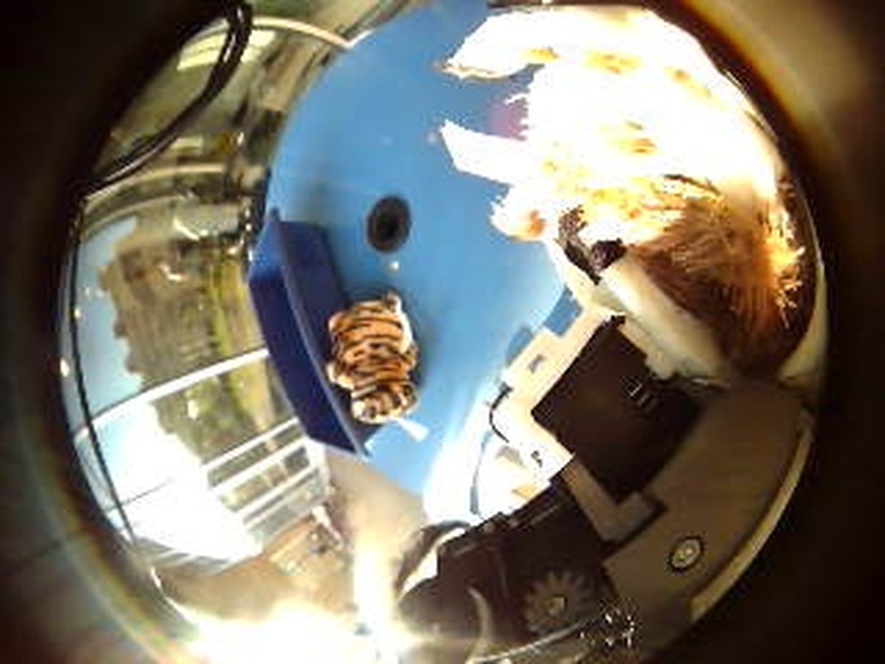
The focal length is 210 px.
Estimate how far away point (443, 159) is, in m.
0.19
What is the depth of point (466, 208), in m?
0.20
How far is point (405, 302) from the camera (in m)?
0.27
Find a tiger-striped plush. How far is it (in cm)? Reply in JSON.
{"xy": [374, 344], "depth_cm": 23.2}
